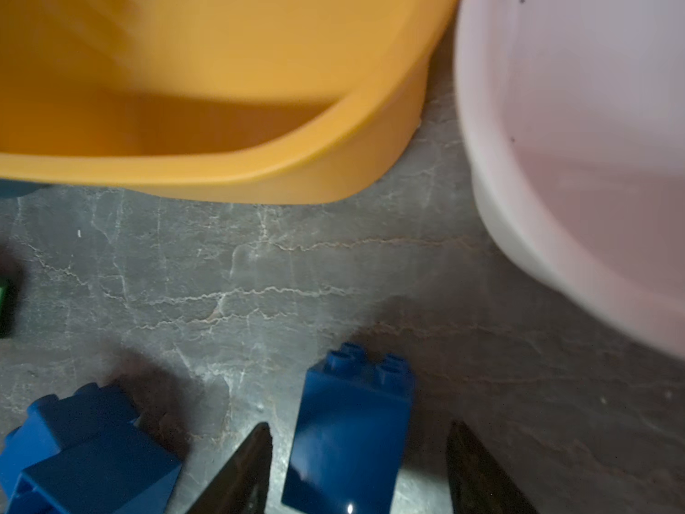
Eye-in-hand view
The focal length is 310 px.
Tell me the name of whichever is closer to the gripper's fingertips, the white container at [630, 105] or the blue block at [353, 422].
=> the blue block
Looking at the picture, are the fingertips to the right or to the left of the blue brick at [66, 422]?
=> right
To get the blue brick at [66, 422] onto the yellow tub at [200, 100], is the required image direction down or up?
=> up
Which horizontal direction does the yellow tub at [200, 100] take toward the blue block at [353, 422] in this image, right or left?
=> right
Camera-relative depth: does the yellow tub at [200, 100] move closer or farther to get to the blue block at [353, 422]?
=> closer
